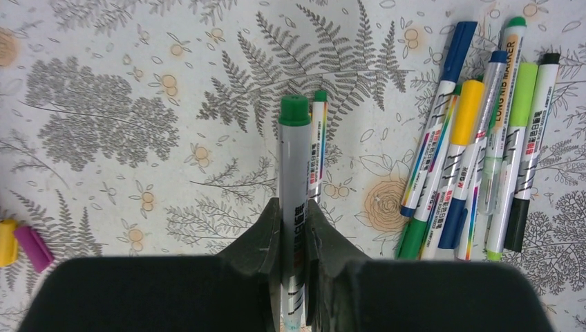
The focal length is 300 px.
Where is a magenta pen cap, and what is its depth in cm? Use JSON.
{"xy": [31, 242], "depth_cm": 25.4}
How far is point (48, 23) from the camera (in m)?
0.229
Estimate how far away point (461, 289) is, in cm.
3.2
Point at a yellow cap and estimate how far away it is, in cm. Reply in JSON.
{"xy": [473, 86], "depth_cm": 19.0}
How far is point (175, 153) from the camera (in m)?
0.237
